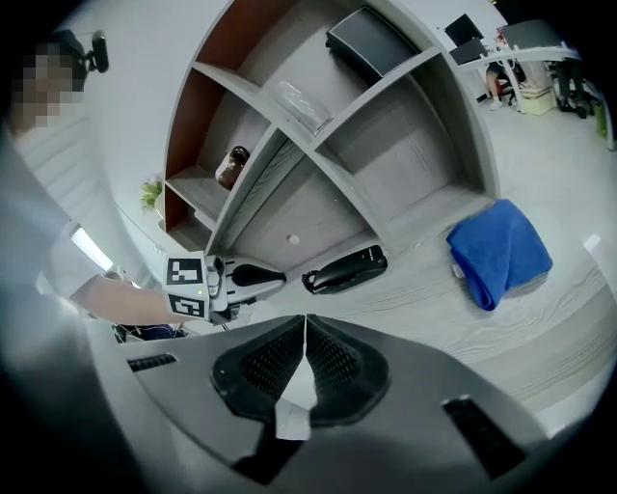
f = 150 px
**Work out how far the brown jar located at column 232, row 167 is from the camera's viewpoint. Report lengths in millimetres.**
286

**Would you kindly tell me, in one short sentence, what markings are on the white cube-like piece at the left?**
It has black-and-white square fiducial-style markers on its faces.

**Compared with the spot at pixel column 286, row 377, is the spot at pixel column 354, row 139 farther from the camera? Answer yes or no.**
yes

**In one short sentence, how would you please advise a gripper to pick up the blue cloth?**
Pinch a raised fold of the cloth gently and lift it slowly.

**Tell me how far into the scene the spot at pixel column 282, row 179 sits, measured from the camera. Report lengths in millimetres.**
378

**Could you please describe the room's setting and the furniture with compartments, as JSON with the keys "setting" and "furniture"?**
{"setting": "indoor office-like room", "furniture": "shelving unit with open compartments"}

